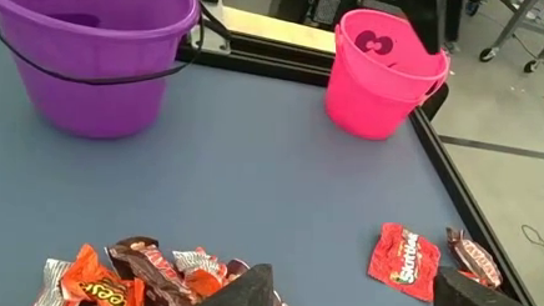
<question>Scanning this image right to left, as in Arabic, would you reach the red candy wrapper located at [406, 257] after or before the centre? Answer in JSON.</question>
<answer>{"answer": "before"}</answer>
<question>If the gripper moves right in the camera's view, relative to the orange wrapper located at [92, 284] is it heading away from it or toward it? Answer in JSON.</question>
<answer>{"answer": "away from it"}</answer>
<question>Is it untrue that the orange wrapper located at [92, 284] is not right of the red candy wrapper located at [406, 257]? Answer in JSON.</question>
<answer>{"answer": "no"}</answer>
